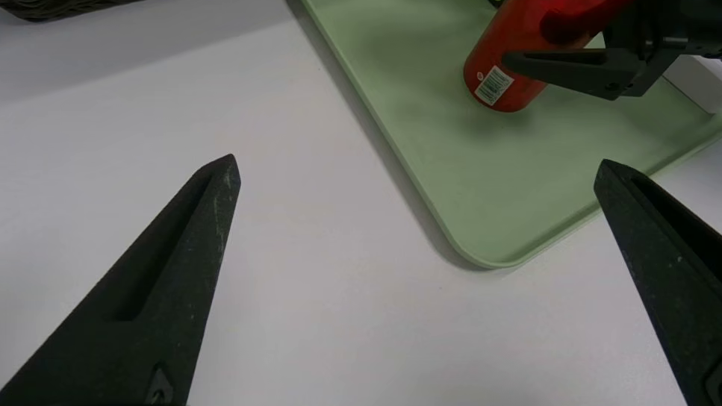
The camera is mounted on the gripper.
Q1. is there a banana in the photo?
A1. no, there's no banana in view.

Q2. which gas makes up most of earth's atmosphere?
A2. nitrogen makes up most of earth's atmosphere.

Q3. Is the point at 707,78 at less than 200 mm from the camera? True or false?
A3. False.

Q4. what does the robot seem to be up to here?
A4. handling a red can-like object

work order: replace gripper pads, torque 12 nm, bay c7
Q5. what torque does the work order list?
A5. the work order lists a torque of 12 nm.

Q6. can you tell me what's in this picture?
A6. a black robot gripper is over a white surface, with a red can-like object on a green tray and another black gripper beside it.

